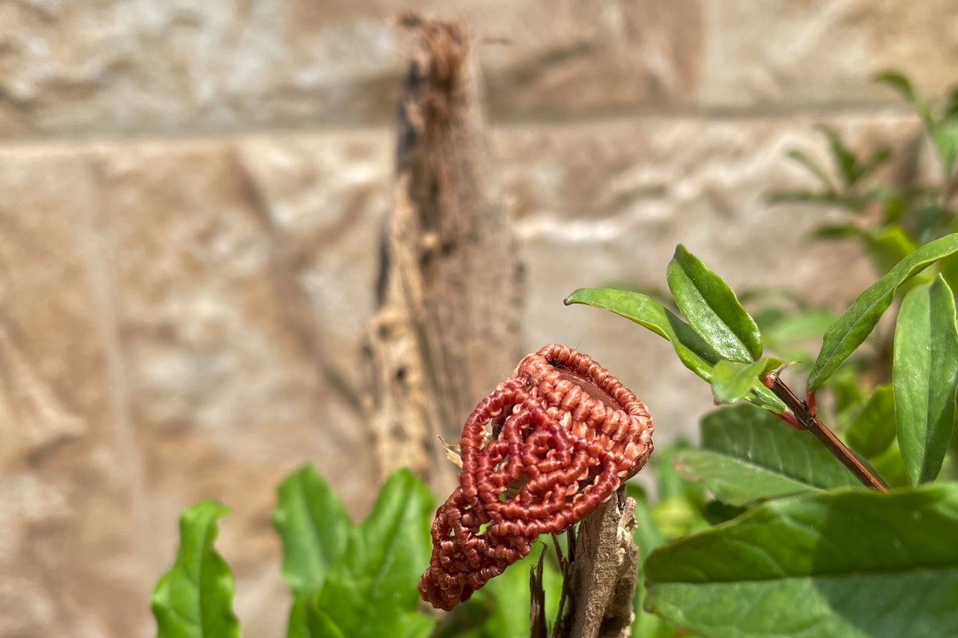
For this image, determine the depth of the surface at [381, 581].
25.6 cm
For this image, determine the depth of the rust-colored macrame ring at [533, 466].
17.8 cm
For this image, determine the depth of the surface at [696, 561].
16.6 cm
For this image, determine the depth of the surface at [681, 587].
16.8 cm
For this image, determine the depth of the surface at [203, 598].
24.1 cm
